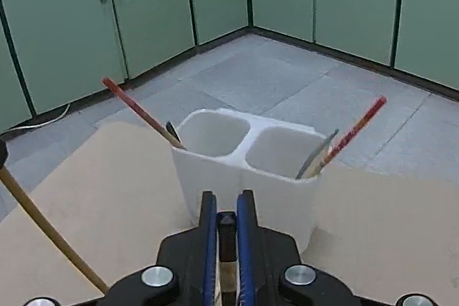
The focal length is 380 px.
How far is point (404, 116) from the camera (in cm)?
143.9
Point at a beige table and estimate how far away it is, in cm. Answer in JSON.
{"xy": [398, 240], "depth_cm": 37.3}
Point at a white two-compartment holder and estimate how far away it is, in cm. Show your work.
Location: (201, 178)
Edges: (172, 156), (317, 190)
Span in the image = sqrt((317 - 172)**2 + (190 - 156)**2) = 149 px
True span ~ 14.0 cm
Distance = focal length * true span / span in the image = 380 * 14.0 / 149 = 35.7 cm
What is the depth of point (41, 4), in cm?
139.0
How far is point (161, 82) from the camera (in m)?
1.856
